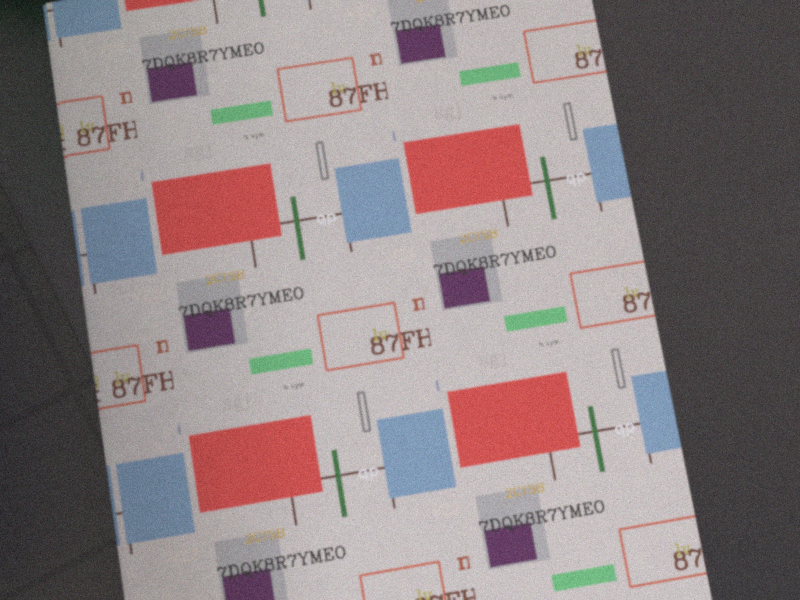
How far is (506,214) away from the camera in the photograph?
1.048ft

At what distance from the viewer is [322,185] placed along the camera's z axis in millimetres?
319

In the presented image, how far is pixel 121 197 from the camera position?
31.7 cm

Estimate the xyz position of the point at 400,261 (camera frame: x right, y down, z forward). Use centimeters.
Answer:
(0.0, -1.0, 31.7)

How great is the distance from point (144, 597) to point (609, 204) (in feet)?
0.52

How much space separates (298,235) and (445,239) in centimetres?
3.9

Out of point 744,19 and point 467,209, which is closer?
point 467,209

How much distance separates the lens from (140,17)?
12.74 inches

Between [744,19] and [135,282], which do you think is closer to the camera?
[135,282]

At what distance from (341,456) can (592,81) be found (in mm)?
121

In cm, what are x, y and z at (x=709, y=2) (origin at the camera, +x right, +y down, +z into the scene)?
(8.9, -8.6, 34.6)

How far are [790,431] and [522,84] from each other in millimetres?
120

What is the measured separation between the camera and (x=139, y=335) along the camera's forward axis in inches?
12.28

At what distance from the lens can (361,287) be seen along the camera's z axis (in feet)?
1.03

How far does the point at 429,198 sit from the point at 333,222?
26 mm

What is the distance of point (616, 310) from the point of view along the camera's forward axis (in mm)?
317

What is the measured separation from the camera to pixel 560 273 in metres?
0.32

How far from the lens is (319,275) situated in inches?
12.43

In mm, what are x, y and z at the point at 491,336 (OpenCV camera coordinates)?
(24, 10, 315)

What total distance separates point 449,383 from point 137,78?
0.12 meters
